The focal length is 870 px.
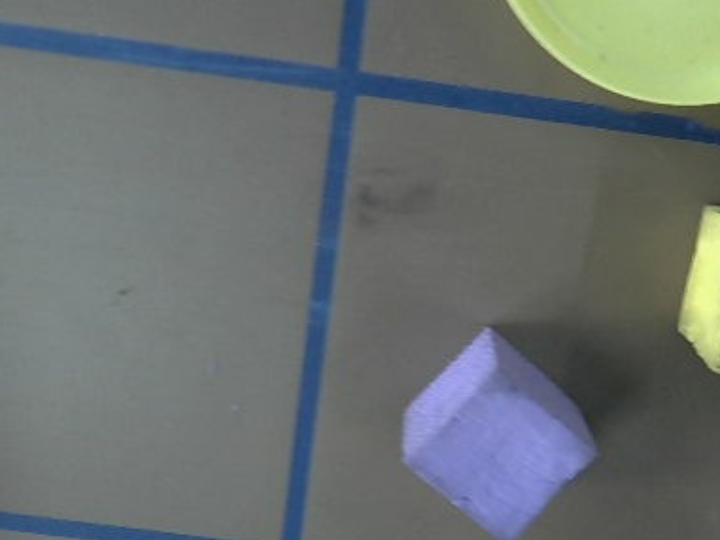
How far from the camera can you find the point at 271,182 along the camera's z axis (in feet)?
1.340

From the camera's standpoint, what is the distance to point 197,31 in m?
0.397

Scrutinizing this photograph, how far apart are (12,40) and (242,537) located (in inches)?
10.19

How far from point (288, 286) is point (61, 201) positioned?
11.0cm

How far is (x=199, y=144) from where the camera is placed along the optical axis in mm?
409

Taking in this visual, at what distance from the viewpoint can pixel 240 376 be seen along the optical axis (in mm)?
432

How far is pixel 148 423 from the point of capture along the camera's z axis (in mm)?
442

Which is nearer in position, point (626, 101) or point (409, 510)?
point (626, 101)

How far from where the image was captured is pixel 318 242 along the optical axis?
0.412m

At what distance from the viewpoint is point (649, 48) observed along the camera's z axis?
1.222 feet

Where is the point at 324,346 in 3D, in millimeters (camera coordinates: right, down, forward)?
(-17, 37, 424)

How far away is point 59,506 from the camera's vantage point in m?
0.459

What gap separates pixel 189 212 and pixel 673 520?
0.282m

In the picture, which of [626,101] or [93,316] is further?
[93,316]

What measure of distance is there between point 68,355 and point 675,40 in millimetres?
317

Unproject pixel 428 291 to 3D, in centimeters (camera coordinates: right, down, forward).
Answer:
(3.2, 1.0, 41.2)

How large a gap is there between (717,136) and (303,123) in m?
0.185

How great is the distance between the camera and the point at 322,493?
0.441 meters

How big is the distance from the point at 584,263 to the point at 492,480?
0.363ft

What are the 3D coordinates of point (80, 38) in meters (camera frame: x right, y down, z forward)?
(-0.121, -0.101, 0.404)
